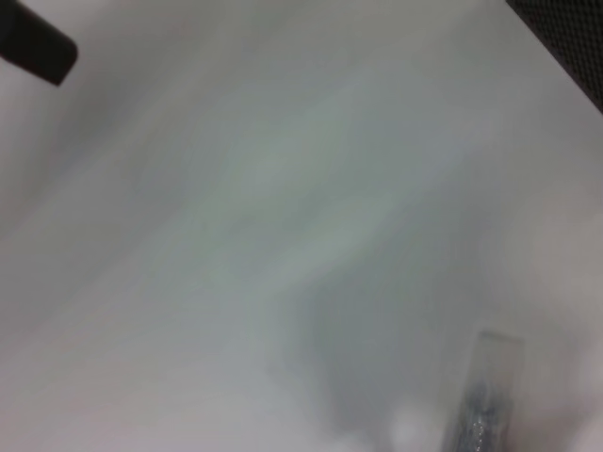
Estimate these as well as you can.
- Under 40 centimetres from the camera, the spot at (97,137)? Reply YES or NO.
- YES.
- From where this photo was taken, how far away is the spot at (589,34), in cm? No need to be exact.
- Approximately 15 centimetres.
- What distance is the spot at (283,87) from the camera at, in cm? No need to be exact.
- Approximately 20 centimetres.
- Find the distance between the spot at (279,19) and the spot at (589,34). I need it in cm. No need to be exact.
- Approximately 10 centimetres.
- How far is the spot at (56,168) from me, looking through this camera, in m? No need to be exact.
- Approximately 0.22 metres.
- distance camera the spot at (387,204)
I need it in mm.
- Approximately 190 millimetres.
